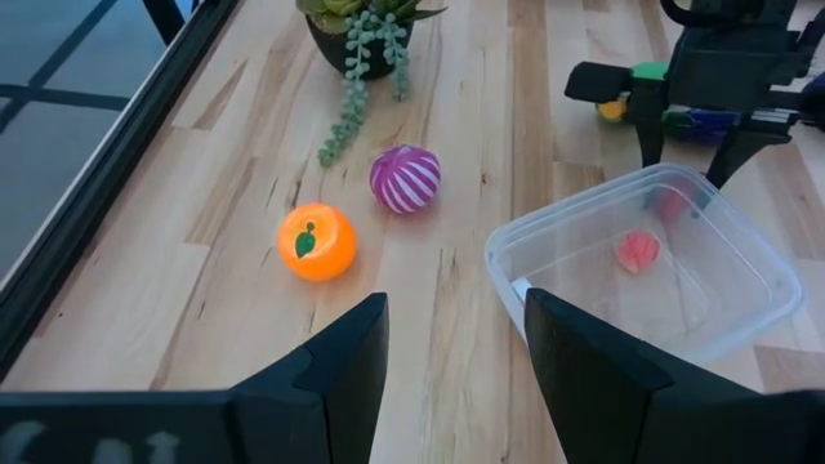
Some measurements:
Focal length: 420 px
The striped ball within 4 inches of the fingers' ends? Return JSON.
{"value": false}

